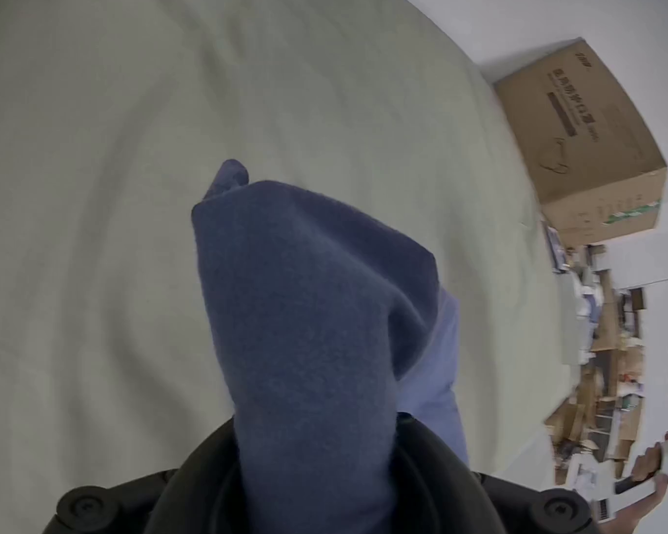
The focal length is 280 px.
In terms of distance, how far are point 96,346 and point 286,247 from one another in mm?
119

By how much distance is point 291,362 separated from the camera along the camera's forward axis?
0.067 metres

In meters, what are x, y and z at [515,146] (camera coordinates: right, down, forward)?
(0.584, -0.397, 0.724)

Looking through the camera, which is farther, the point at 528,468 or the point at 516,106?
the point at 516,106

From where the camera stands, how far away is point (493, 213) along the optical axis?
1.339 ft

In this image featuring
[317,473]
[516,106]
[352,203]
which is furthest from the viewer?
[516,106]

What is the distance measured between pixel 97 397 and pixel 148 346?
4.1 centimetres

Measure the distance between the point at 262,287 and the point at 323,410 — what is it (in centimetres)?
3.5

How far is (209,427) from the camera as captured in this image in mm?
125

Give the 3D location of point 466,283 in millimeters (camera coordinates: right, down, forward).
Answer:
(156, 18, 303)

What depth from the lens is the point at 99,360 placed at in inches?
3.96

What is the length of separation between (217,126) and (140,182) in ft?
0.218

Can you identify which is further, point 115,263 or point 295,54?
point 295,54

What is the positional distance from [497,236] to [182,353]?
45.0cm

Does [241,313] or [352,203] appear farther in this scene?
[352,203]

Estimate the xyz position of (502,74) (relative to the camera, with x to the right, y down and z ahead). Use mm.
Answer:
(692, -802, 826)

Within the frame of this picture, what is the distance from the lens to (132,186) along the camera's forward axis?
0.415ft

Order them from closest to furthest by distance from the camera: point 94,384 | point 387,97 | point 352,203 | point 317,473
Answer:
point 317,473, point 94,384, point 352,203, point 387,97

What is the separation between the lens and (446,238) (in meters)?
0.294

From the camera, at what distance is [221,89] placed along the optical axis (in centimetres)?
17.1

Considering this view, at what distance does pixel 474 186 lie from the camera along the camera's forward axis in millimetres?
383

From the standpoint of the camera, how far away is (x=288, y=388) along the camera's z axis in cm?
6.5

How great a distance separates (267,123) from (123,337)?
17.3 cm
